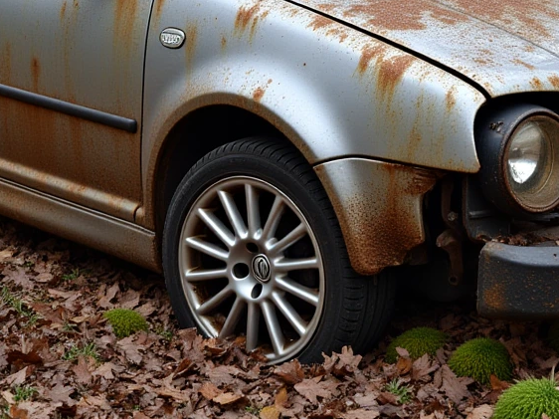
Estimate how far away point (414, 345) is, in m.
3.52
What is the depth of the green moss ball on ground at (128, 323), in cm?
397.1
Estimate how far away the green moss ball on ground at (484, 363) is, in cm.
338.5
